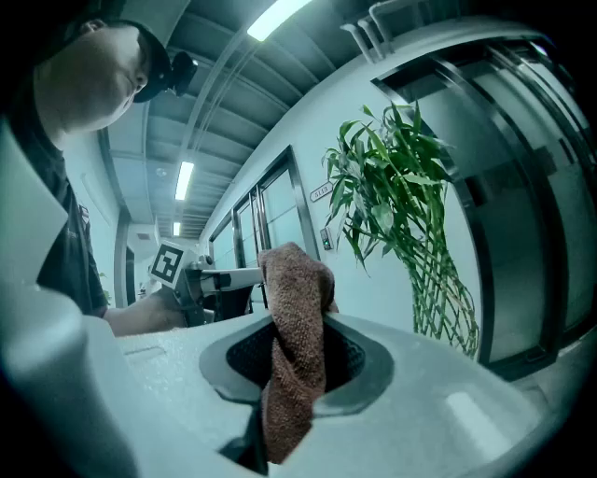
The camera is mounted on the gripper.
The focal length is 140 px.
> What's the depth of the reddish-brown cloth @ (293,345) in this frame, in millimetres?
Its depth is about 71 mm.
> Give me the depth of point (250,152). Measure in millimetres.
Somewhere near 2276 mm.
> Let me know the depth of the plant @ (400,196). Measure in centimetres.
Somewhere near 42.8 cm.
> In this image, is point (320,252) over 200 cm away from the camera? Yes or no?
No.
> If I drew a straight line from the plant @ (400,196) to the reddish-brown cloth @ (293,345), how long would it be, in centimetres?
I'd say 55.3 cm.
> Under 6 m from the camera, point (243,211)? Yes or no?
Yes.
